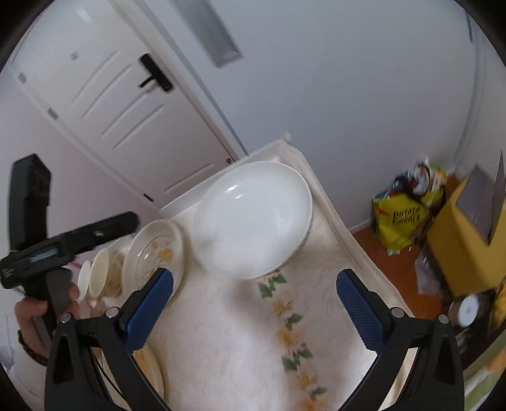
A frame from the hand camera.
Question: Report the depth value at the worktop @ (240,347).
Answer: 18.8 centimeters

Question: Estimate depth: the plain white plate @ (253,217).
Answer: 26.7 centimeters

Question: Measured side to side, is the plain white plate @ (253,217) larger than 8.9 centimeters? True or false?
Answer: true

